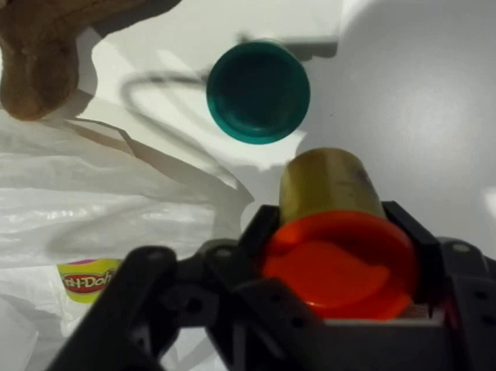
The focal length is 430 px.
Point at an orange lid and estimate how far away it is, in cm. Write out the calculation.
Position in the image: (338, 253)
Endpoints: (264, 262), (416, 266)
Apparent size = sqrt((416 - 264)**2 + (266 - 262)**2) = 152 px
Real size ~ 4.9 cm
Distance from the camera = focal length * real size / apparent size = 430 * 4.9 / 152 = 13.9 cm
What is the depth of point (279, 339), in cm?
8.2
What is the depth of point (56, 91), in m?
0.23
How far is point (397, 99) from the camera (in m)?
0.25
